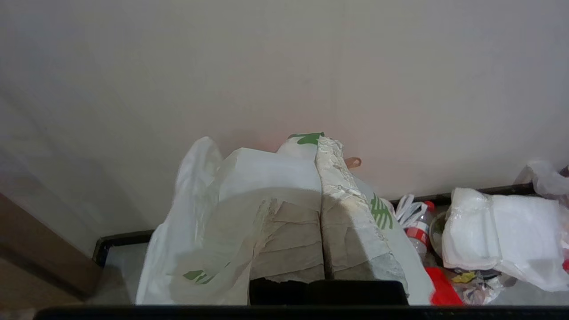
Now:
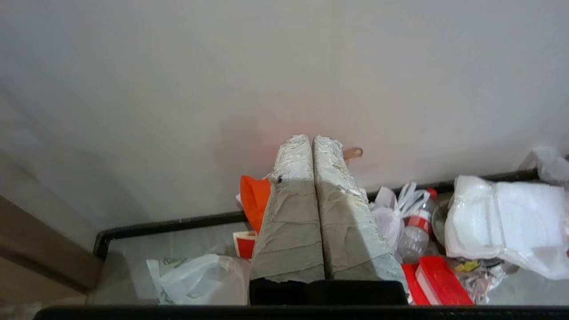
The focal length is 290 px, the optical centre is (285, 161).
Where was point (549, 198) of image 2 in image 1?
[544, 211]
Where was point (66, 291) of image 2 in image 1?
[63, 297]
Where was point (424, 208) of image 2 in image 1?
[421, 219]
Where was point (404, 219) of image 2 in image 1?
[402, 230]
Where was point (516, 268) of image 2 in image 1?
[514, 281]
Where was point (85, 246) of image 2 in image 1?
[85, 252]
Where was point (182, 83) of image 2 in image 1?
[188, 92]
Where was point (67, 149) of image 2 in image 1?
[74, 153]
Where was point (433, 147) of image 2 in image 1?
[430, 159]
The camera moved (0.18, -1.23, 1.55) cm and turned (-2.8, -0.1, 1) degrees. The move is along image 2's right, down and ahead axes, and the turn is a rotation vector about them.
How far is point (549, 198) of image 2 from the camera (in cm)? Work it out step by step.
In image 1: (544, 211)
Lens distortion: small
Without the rotation = (544, 211) rotated by (2.8, 0.1, -1) degrees = (544, 192)
Shift in y = 192 − 198 = -6 px, too small to triangulate
Estimated depth ≈ 67.5 cm
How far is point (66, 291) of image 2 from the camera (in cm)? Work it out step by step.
In image 1: (63, 297)
Lens distortion: small
Without the rotation = (63, 297) rotated by (2.8, 0.1, -1) degrees = (71, 284)
Shift in y = 284 − 291 = -7 px, too small to triangulate
Estimated depth ≈ 72.2 cm
